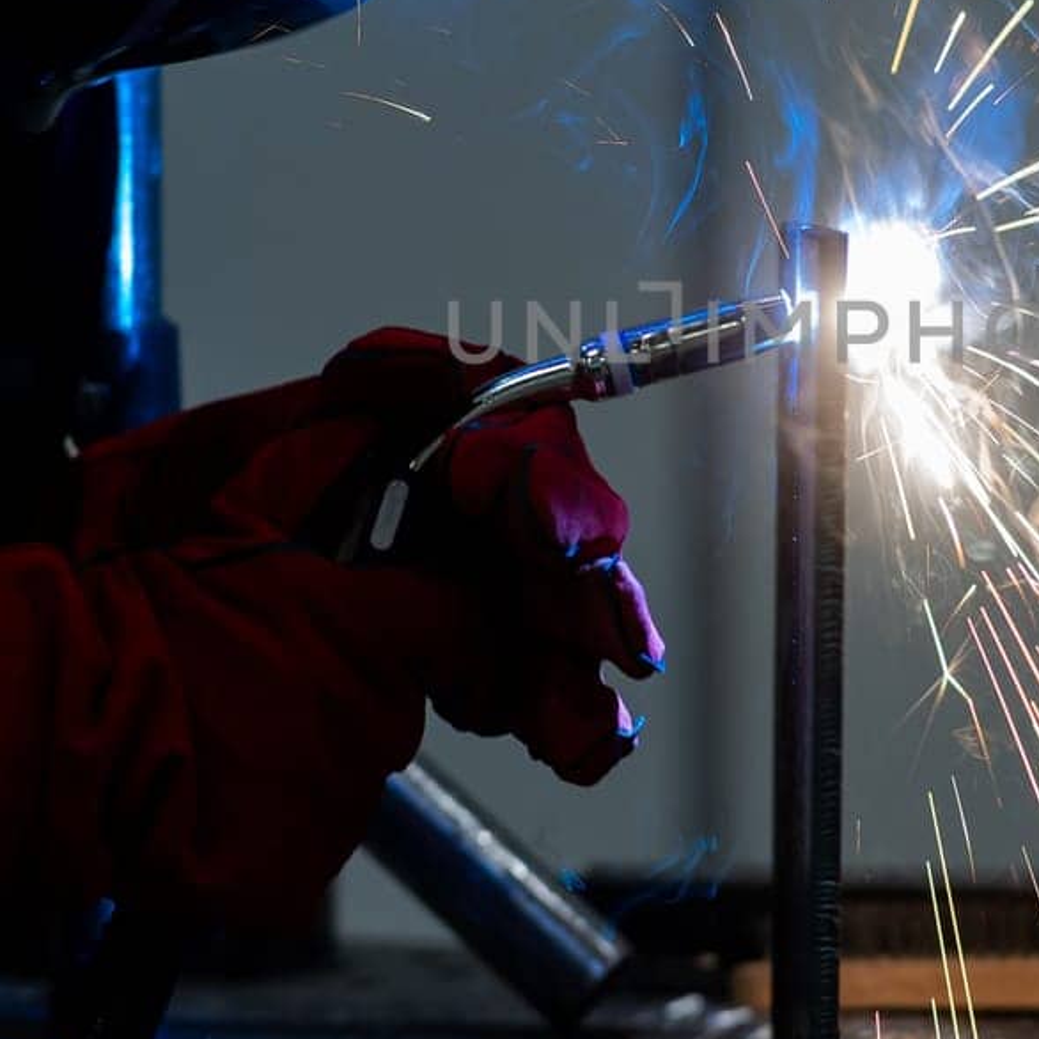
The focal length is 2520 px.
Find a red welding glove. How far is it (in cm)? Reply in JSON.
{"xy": [261, 642], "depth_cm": 74.8}
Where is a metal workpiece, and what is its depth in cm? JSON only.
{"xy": [805, 743], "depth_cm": 81.6}
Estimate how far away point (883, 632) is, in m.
1.185
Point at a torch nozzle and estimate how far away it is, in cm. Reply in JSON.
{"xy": [607, 376], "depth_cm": 78.4}
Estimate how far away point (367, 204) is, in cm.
126.6
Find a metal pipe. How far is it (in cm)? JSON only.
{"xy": [495, 894], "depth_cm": 96.8}
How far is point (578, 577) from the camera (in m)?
0.787
